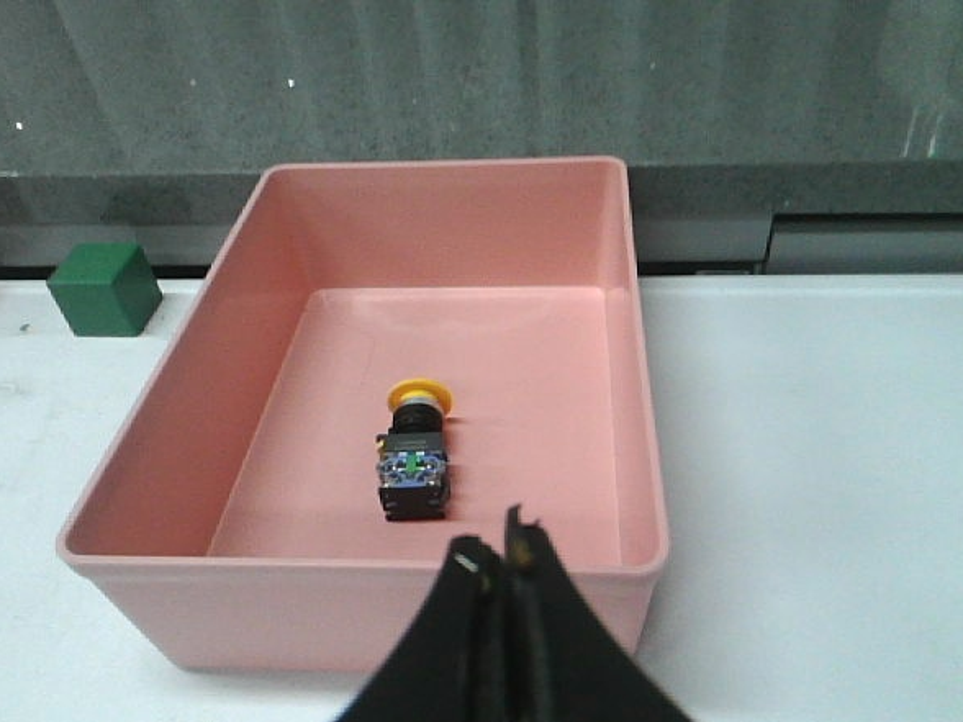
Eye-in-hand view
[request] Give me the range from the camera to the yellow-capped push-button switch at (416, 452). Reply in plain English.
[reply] About 435 mm from the camera.
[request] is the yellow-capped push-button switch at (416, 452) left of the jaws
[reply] yep
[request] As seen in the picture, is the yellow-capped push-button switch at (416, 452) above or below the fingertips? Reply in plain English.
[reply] In the picture, the yellow-capped push-button switch at (416, 452) is above the fingertips.
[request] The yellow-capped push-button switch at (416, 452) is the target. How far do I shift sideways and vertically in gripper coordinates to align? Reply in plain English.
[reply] It's 43 mm to the left and 122 mm down in the gripper's frame.
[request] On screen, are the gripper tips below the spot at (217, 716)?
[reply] Nope.
